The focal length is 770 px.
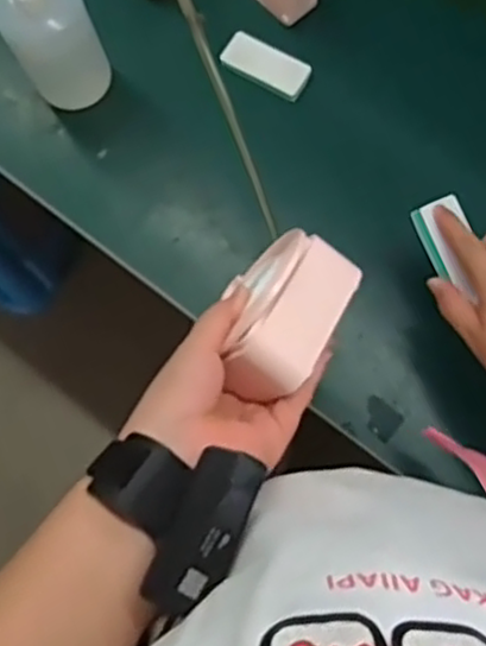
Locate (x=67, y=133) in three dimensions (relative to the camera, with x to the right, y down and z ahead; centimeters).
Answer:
(-18.0, -19.6, 79.9)

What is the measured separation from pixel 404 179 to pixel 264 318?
1.213 feet

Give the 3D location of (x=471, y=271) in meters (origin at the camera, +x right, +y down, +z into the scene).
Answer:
(0.174, -0.039, 0.579)

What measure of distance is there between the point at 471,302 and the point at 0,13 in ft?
1.53

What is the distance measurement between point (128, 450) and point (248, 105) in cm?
46.3

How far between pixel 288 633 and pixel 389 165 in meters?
0.59

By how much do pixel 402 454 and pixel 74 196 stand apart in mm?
401

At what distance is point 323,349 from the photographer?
0.49 metres

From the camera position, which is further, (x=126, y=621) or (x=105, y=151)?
(x=105, y=151)

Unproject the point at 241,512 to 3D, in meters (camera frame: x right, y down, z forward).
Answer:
(0.001, 0.084, 0.389)

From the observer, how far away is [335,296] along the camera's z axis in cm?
49.9

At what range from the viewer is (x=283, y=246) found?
52.7cm

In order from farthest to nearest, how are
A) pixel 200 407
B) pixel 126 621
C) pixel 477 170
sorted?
pixel 477 170, pixel 200 407, pixel 126 621

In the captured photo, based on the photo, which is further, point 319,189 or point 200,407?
point 319,189

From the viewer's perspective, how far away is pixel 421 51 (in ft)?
2.59

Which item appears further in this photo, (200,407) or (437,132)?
(437,132)

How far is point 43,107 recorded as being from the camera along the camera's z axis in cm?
80.4

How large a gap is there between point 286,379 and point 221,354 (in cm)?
4.2

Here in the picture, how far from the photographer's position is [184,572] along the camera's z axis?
1.259 ft

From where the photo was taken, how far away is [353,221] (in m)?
0.76

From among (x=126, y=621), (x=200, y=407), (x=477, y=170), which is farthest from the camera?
(x=477, y=170)

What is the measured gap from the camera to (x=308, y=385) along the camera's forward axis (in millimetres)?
482

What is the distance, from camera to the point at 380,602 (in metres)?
0.28
